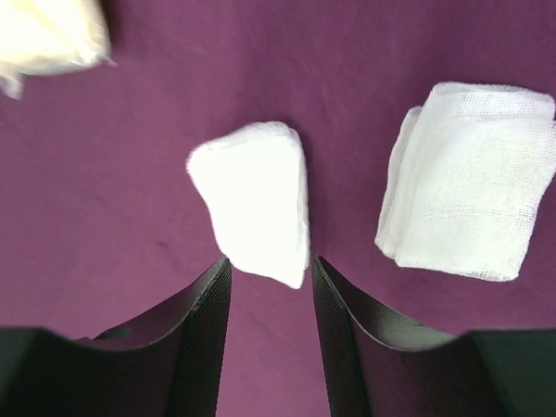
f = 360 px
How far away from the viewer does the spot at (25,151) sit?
9.0 in
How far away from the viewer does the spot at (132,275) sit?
9.4 in
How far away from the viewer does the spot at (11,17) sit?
6.4 in
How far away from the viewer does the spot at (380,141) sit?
6.1 in
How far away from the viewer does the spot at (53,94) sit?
8.0 in
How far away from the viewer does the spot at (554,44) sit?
4.9 in
